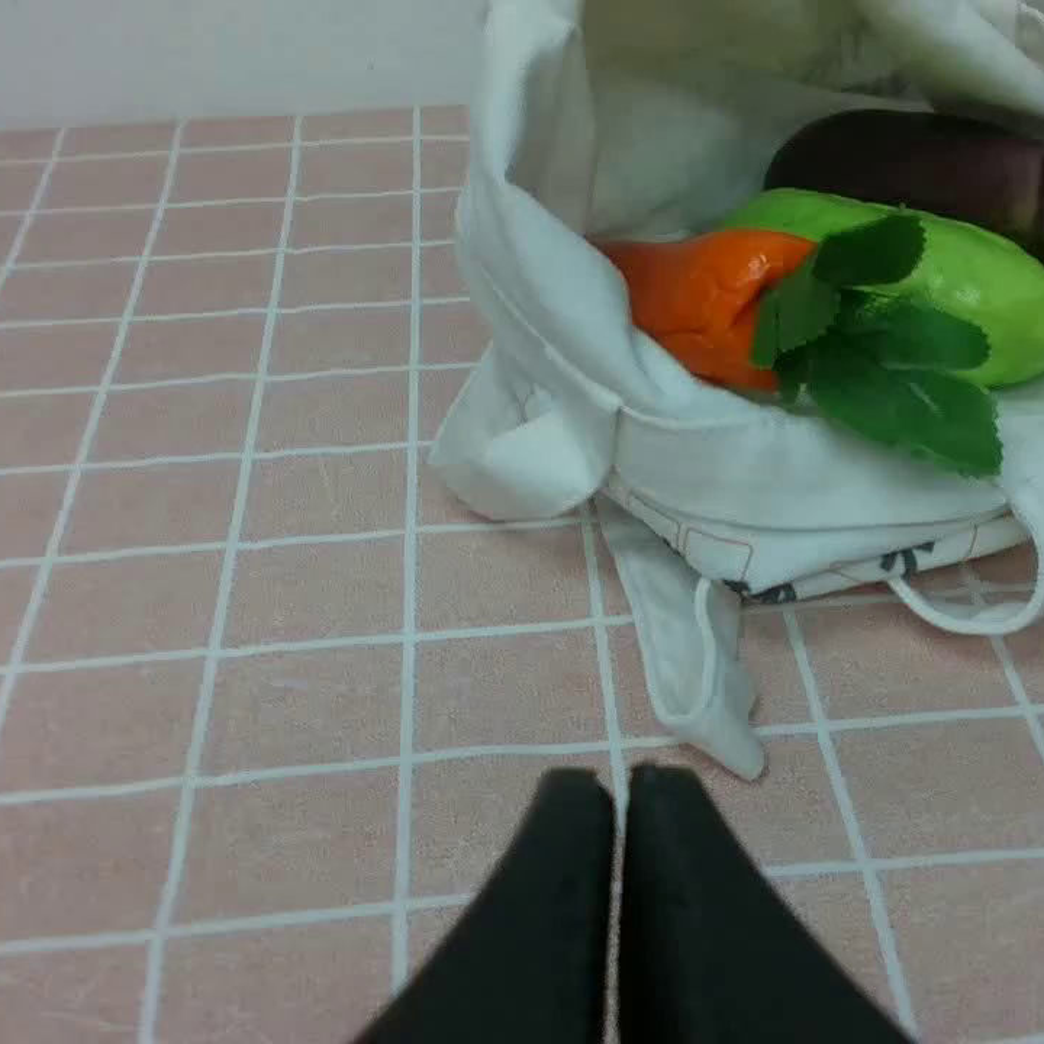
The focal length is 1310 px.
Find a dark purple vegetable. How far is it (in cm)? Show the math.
Pixel: (924, 161)
Edges: (959, 219), (985, 123)
Span in the image = √((985 − 959)² + (219 − 123)²) = 99 px
Actual span ≈ 2.6 cm
Distance = focal length × actual span ÷ span in the image = 1310 × 2.6 ÷ 99 = 34.4 cm
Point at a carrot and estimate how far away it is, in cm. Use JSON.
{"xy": [698, 280], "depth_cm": 30.4}
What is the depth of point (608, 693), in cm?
30.3
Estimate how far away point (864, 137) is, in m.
0.384
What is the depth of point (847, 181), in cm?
39.0
